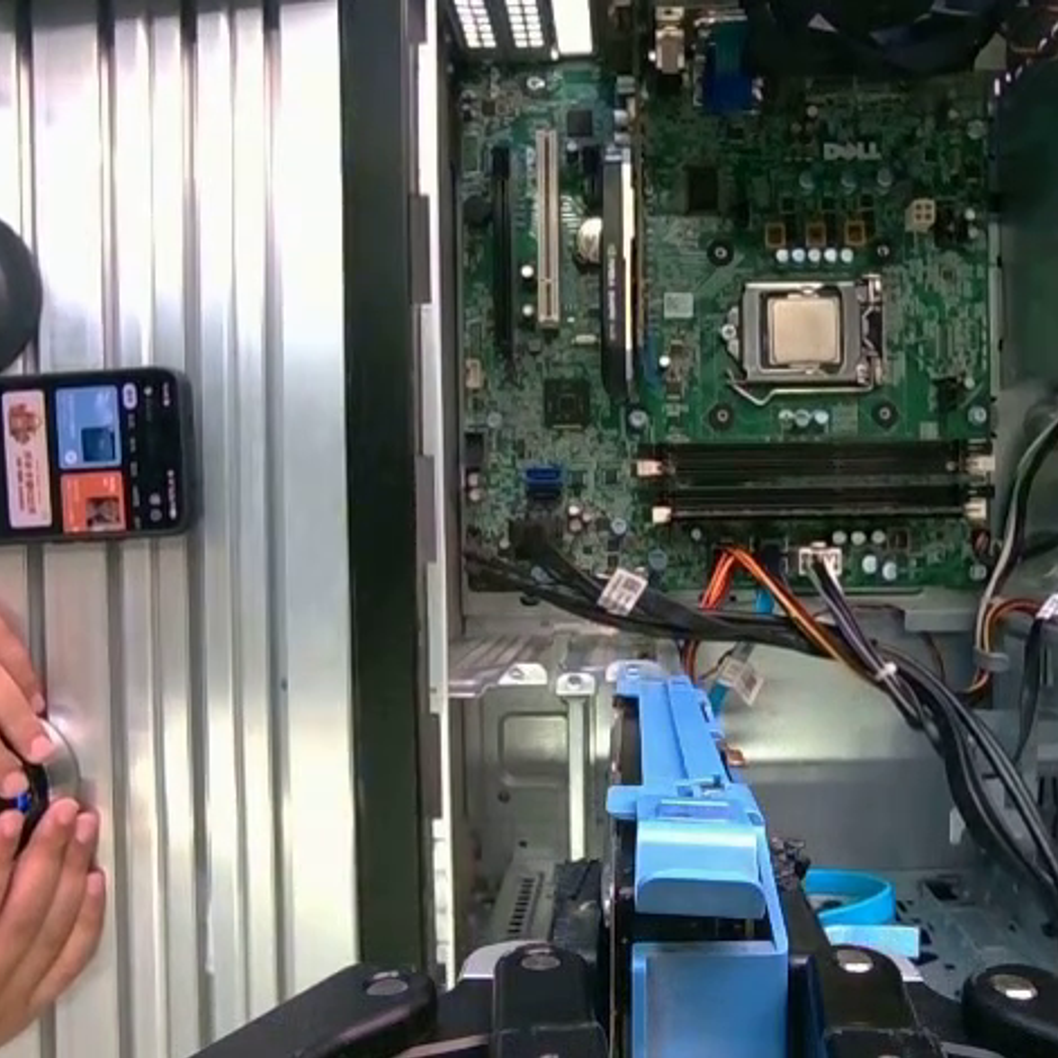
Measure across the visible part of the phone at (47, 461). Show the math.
Actual size ≈ 7.5 cm
Endpoints: (42, 376), (52, 535)
Size in the image = √((52 − 42)² + (535 − 376)²) = 159 px
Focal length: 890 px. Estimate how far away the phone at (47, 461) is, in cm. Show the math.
Distance from the camera = focal length × actual size ÷ size in the image = 890 × 7.5 ÷ 159 = 42.0 cm
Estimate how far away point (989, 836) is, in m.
0.31
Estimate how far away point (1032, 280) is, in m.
0.39
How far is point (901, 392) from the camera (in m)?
0.41
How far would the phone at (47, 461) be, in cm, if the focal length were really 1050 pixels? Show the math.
Distance from the camera = focal length × actual size ÷ size in the image = 1050 × 7.5 ÷ 159 = 49.5 cm
